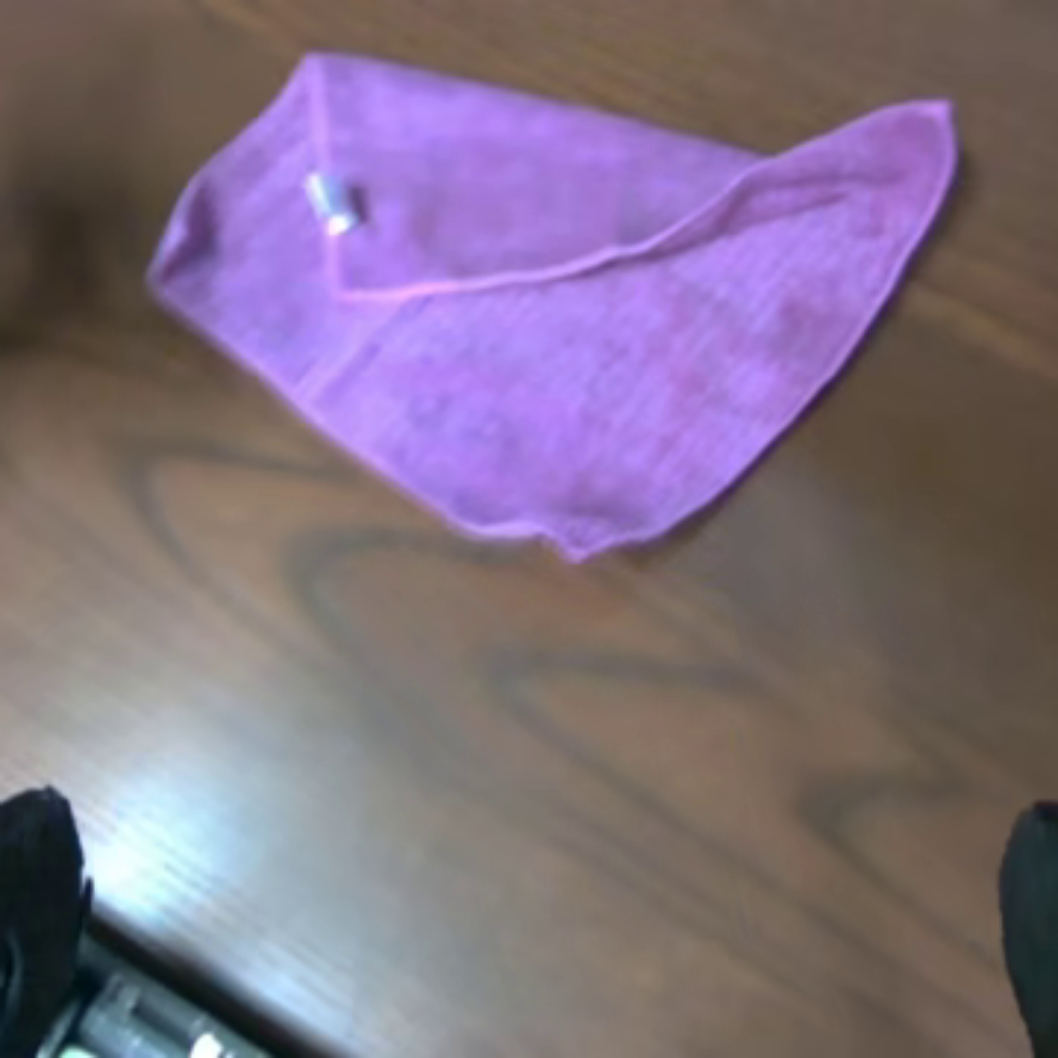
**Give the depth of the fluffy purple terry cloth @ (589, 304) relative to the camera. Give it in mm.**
The fluffy purple terry cloth @ (589, 304) sits 436 mm from the camera.

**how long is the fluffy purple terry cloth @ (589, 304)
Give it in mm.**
The length of the fluffy purple terry cloth @ (589, 304) is about 331 mm.

